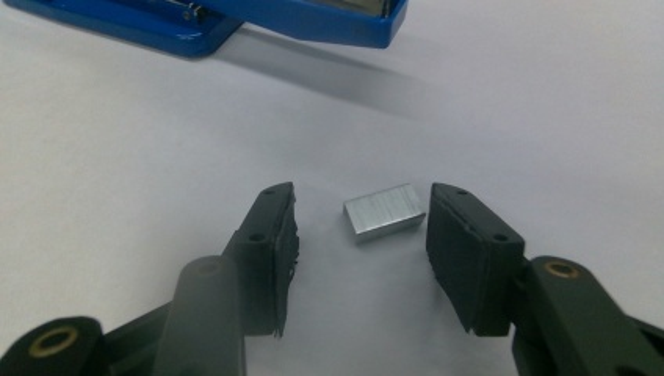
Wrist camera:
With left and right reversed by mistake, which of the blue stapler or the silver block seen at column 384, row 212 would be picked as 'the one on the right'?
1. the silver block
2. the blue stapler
2
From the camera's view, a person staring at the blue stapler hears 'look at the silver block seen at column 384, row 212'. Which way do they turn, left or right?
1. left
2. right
2
